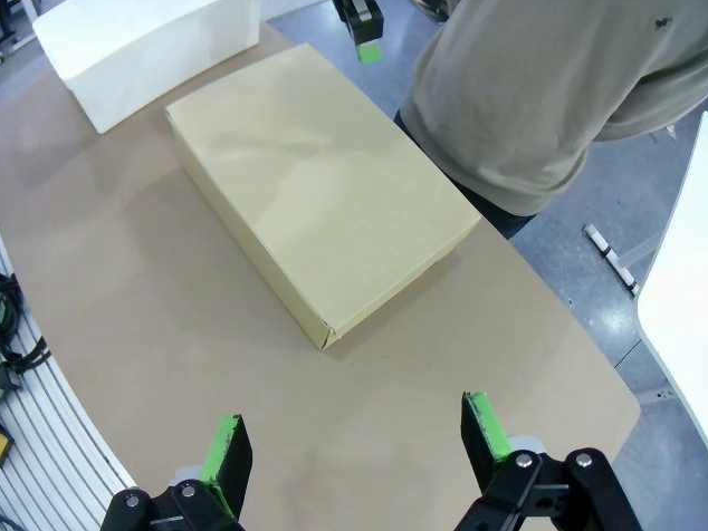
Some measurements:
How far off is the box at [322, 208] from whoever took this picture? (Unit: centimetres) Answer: 41.3 cm
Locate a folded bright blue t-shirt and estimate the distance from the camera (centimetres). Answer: no folded bright blue t-shirt in view
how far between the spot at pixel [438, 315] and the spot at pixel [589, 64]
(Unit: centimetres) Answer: 38.4 cm
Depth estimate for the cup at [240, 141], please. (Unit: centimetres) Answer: not found
